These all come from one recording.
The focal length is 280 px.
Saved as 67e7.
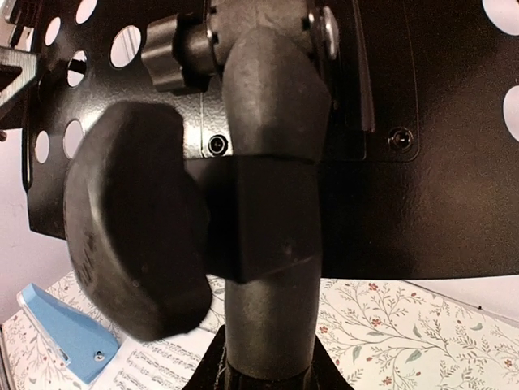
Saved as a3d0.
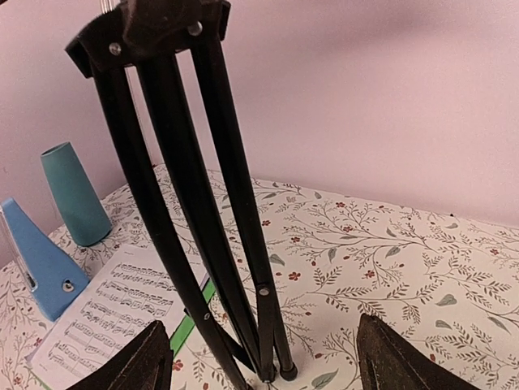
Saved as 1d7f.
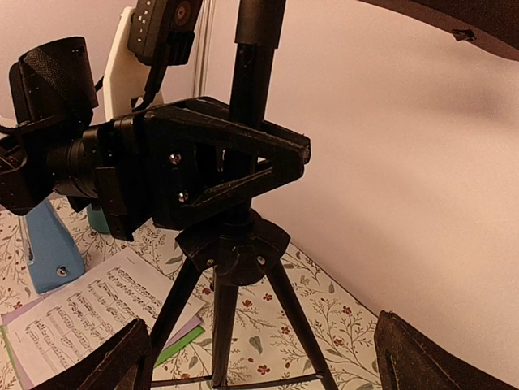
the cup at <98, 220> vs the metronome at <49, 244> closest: the metronome
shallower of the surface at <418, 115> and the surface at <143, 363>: the surface at <143, 363>
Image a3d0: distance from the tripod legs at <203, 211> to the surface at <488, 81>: 45.2 cm
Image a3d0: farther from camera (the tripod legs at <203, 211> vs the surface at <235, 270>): the surface at <235, 270>
